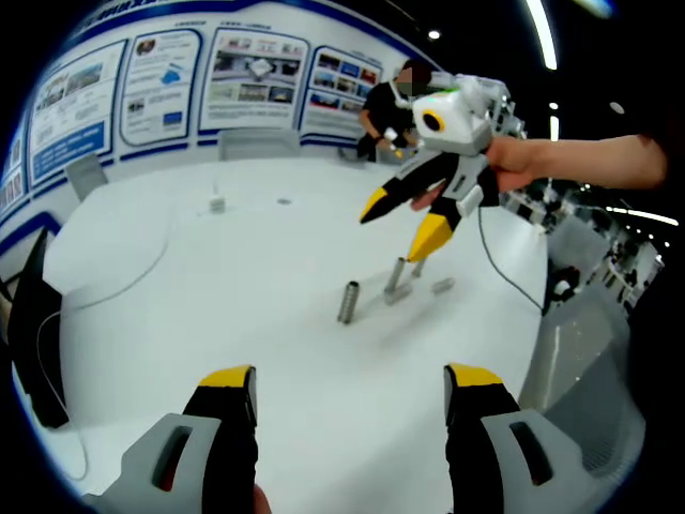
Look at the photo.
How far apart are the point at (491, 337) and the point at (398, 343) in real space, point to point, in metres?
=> 0.159
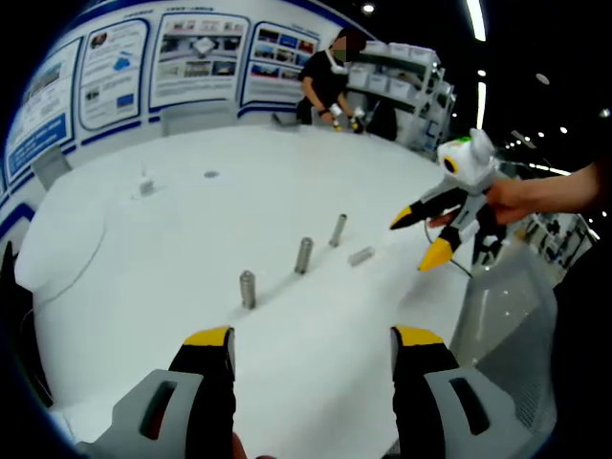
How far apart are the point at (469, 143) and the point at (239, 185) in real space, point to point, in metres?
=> 0.441
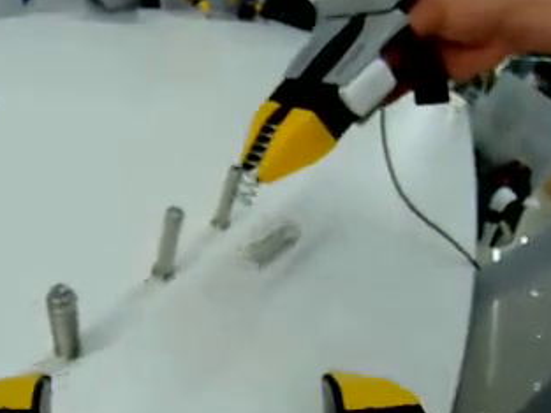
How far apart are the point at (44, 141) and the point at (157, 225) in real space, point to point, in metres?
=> 0.172
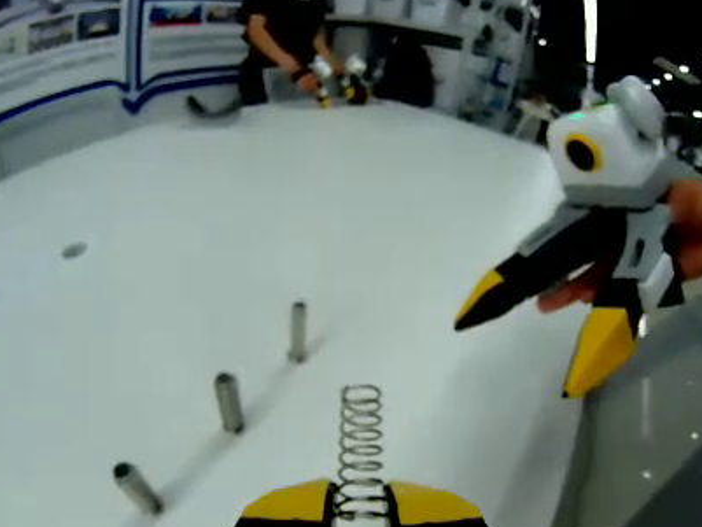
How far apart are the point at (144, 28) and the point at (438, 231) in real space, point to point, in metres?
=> 2.152
